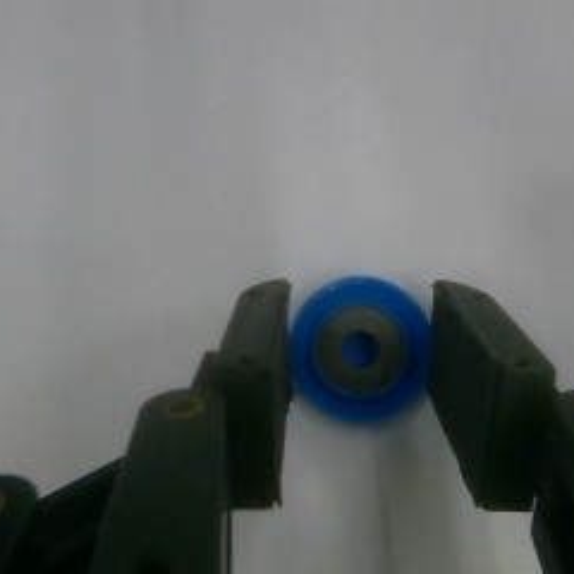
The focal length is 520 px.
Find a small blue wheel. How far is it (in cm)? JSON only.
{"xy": [359, 350], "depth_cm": 8.9}
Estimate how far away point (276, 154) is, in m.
0.12
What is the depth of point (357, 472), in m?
0.11
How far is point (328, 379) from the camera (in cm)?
8.8
